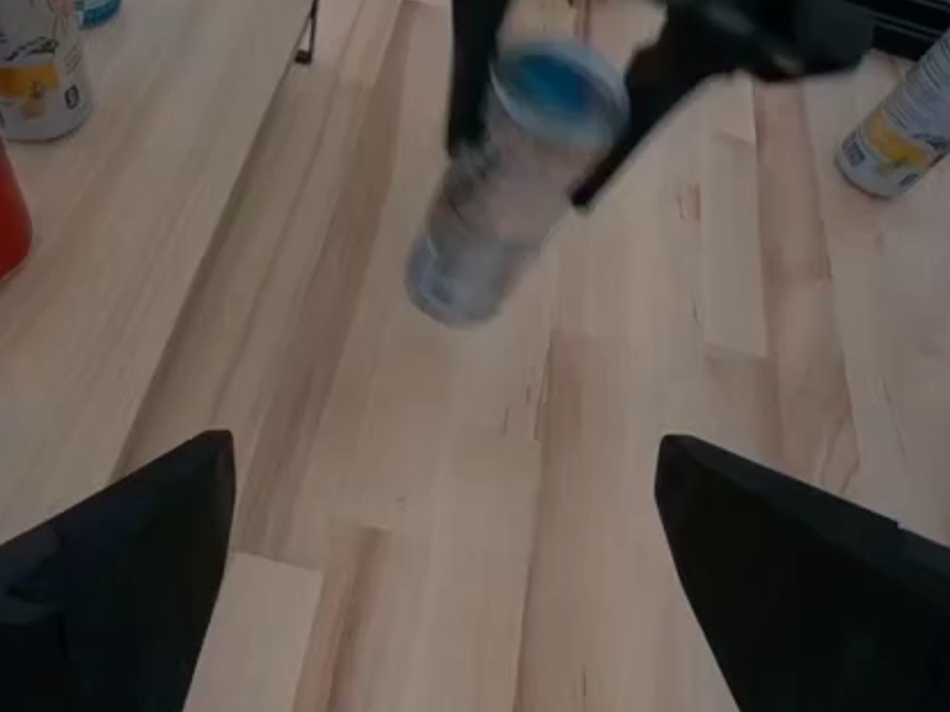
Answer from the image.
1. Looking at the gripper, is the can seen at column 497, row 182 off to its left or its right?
right
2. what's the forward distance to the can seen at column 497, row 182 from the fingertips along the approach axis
18 cm
